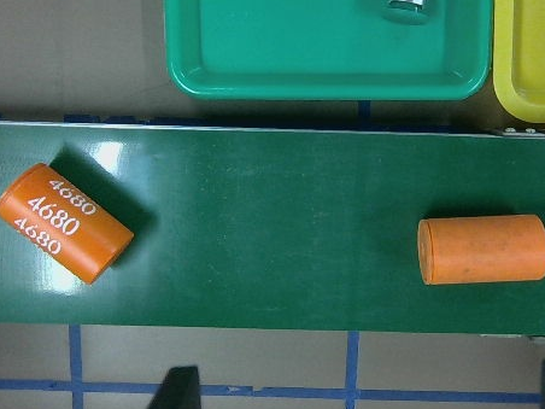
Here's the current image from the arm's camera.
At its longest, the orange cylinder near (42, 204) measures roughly 0.09 m.
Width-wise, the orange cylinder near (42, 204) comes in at 0.05 m.
